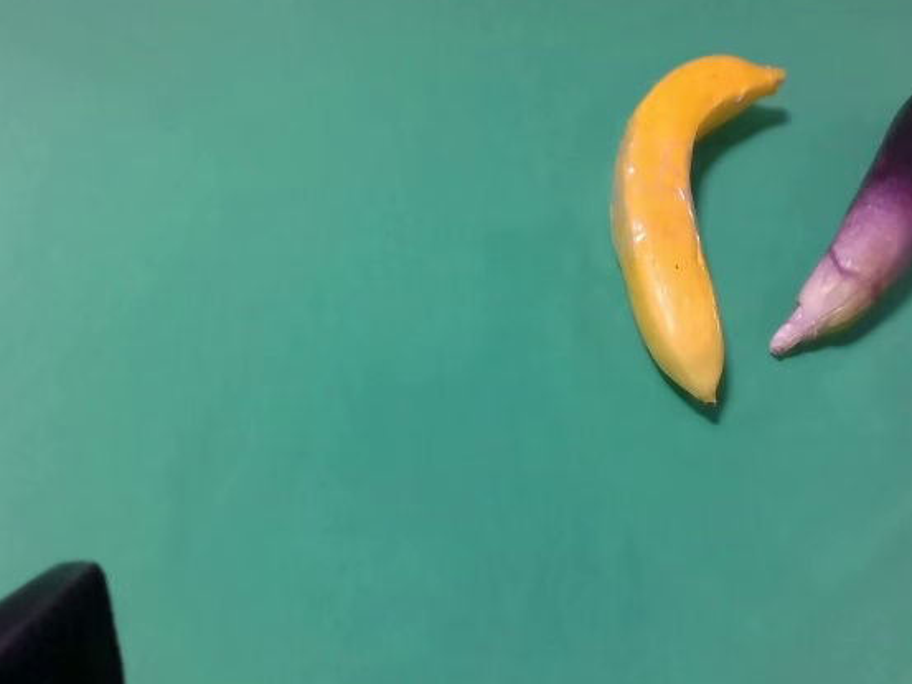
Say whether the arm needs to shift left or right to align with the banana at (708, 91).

My answer: right.

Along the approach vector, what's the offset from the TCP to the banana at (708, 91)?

Still 14.3 in.

